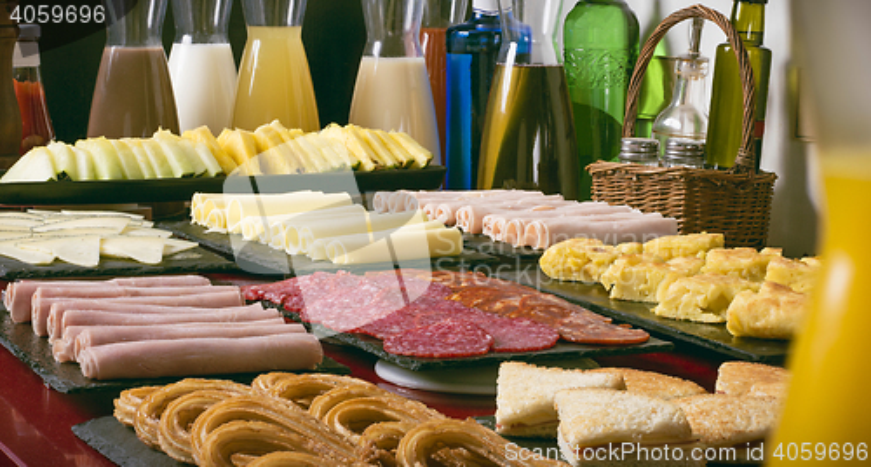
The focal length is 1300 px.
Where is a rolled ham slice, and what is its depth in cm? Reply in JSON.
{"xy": [201, 356], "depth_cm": 85.4}
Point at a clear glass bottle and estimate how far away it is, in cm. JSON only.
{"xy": [685, 96], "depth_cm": 131.2}
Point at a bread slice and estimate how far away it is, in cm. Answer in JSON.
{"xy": [539, 396], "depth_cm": 78.7}
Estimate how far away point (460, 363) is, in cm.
85.8
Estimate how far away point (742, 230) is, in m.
1.227
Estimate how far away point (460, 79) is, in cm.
154.3
